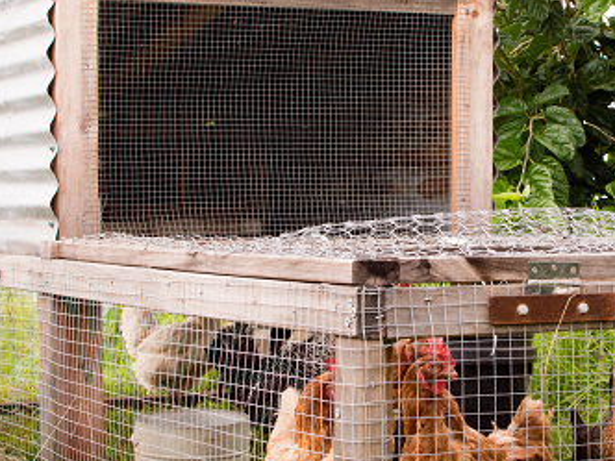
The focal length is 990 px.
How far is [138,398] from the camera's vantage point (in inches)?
151

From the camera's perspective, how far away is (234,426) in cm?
323

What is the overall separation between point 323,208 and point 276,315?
2.20 m

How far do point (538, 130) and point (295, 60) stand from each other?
128 cm

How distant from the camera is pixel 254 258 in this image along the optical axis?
223 centimetres

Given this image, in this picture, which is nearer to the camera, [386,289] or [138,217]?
[386,289]

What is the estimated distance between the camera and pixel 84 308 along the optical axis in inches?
125

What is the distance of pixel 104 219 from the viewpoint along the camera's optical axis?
4.24 meters

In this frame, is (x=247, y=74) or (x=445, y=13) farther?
(x=247, y=74)

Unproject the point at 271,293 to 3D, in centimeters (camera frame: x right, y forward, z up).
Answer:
(-8, 216, -14)

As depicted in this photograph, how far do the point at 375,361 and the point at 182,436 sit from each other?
132 cm

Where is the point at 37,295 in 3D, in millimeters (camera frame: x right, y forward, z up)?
(-890, 3352, -216)

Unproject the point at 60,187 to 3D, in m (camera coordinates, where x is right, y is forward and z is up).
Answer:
(-0.80, 3.29, 0.14)

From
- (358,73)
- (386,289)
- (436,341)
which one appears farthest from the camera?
(358,73)

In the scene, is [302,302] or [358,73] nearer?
[302,302]

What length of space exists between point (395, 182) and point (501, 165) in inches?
28.4

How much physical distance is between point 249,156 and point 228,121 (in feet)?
0.57

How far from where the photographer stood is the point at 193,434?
10.3ft

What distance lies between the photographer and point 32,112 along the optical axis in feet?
11.3

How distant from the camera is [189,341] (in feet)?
12.1

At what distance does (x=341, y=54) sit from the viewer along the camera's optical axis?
3.94 meters

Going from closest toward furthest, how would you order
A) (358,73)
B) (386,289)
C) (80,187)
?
(386,289) → (80,187) → (358,73)

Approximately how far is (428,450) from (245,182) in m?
2.36
